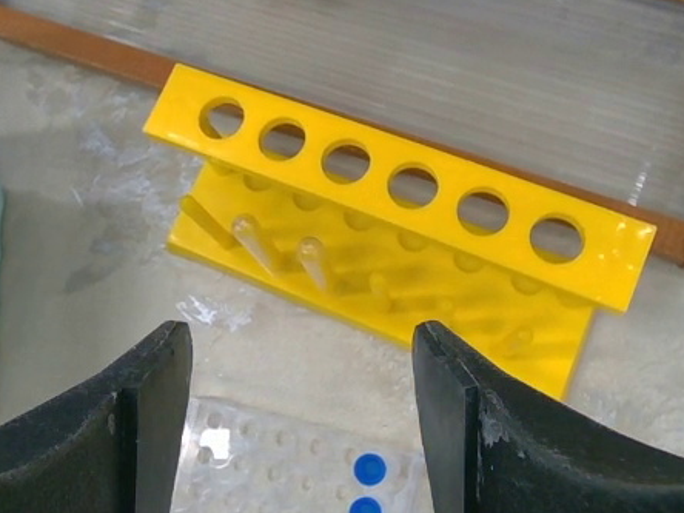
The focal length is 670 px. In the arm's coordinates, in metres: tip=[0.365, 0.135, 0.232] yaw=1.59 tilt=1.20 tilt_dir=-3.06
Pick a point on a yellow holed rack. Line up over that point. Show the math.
Yellow holed rack: at (307, 219)
Going straight down, the gripper lands at: (377, 411)
Error right in the image ≈ -0.034 m
Error up in the image ≈ 0.104 m
Image right, in the arm's axes = (cos(yaw), sin(yaw)) = (cos(1.59), sin(1.59)) = (-0.019, 1.000)
Image up, in the arm's axes = (-sin(yaw), cos(yaw)) = (-1.000, -0.019)
Move = error right * image right + error up * image up = -0.034 * (-0.019, 1.000) + 0.104 * (-1.000, -0.019) = (-0.103, -0.036) m
Target = tip + move = (0.365, 0.135) + (-0.103, -0.036) = (0.262, 0.099) m
Length of the move = sqrt((-0.103)^2 + (-0.036)^2) = 0.109 m
Lined up to begin with (within 0.02 m)? 0.109 >= 0.02, so no
